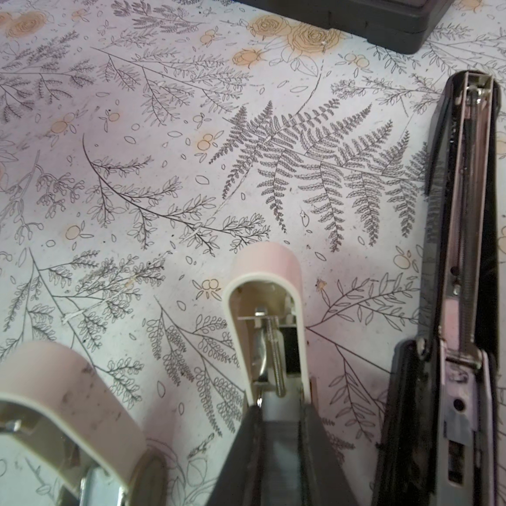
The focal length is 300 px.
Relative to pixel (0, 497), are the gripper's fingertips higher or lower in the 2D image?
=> higher
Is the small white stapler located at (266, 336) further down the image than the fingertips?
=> no
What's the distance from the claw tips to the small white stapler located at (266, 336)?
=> 26 millimeters
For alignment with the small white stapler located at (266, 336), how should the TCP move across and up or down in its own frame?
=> 4 millimeters left; 22 millimeters up
